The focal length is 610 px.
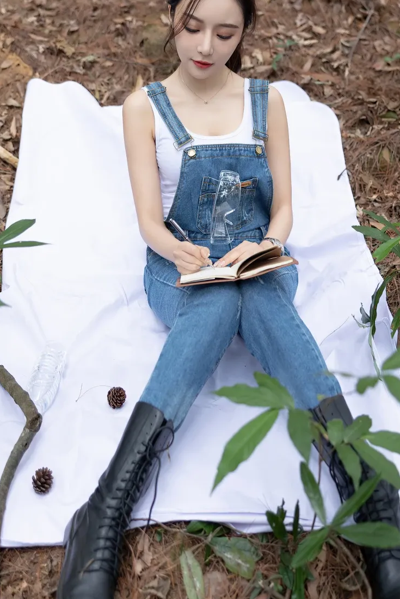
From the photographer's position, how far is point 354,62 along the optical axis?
4033mm

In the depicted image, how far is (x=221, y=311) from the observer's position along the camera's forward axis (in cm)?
224

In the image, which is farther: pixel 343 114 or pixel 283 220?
pixel 343 114

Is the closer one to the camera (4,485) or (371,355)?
(4,485)

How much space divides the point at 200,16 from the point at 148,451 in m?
1.54

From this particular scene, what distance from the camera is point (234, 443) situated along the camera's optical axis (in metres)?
1.46

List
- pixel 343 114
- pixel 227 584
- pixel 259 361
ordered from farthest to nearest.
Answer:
pixel 343 114
pixel 259 361
pixel 227 584

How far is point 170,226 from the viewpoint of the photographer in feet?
8.54

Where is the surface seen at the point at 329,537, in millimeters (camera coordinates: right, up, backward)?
(373, -684, -1789)

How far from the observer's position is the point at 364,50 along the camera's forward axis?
13.5 ft

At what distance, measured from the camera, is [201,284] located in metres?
2.31

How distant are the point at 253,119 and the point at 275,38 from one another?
6.62 feet

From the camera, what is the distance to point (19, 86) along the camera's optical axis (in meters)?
3.74

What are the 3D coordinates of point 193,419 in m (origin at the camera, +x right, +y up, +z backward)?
(-0.03, -0.46, -2.37)

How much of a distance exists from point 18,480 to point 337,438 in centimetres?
125

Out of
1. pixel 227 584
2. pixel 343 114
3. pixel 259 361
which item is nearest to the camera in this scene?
pixel 227 584

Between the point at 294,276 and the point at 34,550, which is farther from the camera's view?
the point at 294,276

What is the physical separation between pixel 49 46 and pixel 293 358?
2901 millimetres

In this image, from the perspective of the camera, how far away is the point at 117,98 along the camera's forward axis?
383cm

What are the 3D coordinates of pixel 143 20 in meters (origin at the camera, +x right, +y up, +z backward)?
(-0.39, 1.92, -4.16)

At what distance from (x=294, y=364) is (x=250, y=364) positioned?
41cm

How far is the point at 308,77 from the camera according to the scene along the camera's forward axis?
3.94 metres

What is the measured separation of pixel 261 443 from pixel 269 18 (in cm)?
321
